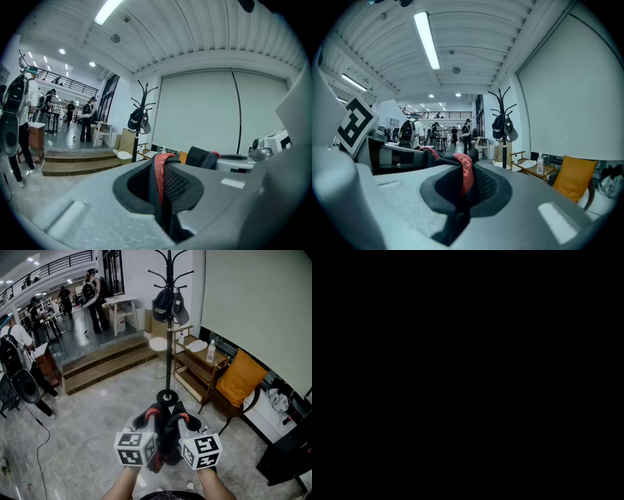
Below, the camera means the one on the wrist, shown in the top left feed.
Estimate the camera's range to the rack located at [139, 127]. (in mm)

About 900mm

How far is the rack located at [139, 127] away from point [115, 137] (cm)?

About 175.5cm

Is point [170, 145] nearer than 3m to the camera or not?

Yes

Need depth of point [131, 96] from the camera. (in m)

About 2.199m

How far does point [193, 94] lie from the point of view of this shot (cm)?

About 136.5cm

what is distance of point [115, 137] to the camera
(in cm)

About 220.7cm

